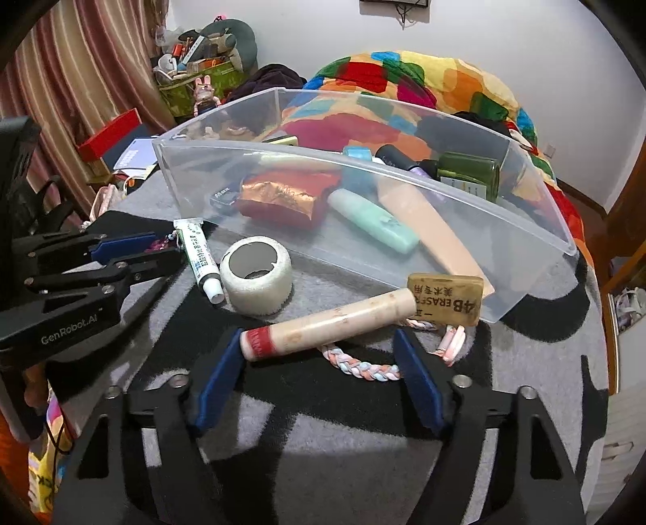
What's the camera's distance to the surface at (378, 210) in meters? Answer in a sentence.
The z-distance from the camera to the surface at (378, 210) is 0.106 m.
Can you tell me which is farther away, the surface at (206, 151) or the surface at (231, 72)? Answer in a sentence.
Of the surface at (206, 151) and the surface at (231, 72), the camera is farther from the surface at (231, 72).
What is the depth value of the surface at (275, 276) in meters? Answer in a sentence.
The surface at (275, 276) sits 0.120 m from the camera.
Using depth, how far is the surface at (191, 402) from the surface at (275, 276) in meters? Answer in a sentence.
The distance of the surface at (191, 402) from the surface at (275, 276) is about 0.071 m.
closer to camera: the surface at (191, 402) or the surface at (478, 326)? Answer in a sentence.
Between the surface at (191, 402) and the surface at (478, 326), the lens is nearest to the surface at (191, 402).
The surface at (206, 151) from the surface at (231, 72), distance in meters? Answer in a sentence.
A straight line from the surface at (206, 151) to the surface at (231, 72) would be 1.712 m long.
